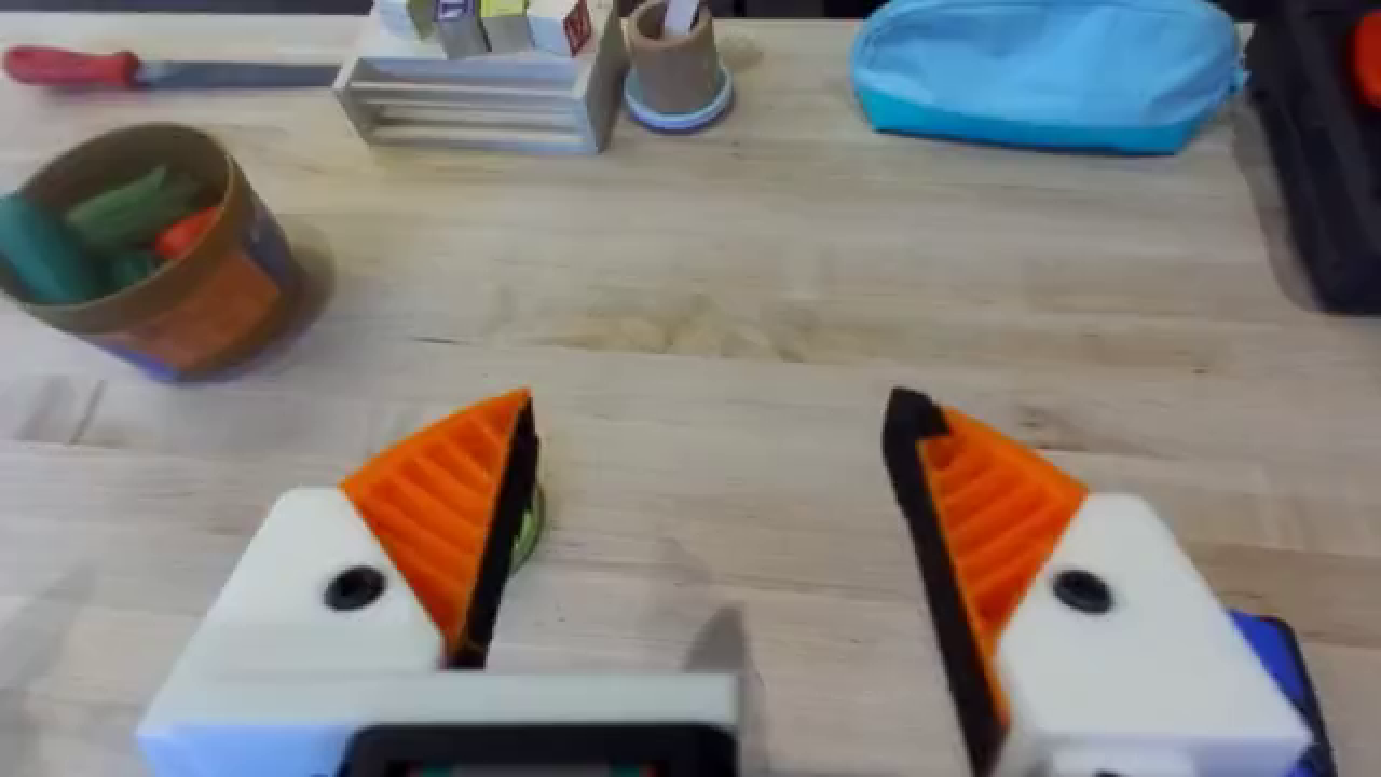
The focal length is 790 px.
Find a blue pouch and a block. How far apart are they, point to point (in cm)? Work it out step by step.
Blue pouch: at (1051, 74), depth ~ 50.0 cm
Block: at (510, 39), depth ~ 54.5 cm
Difference in the image plane ~ 35.7 cm
Depth difference = 54.5 - 50.0 = 4.5 cm
Total distance = sqrt(difference in the image plane**2 + depth difference**2) = sqrt(35.7**2 + 4.5**2) = 36.0 cm
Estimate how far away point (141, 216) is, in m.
0.480
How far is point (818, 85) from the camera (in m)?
0.586
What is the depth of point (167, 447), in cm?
48.0
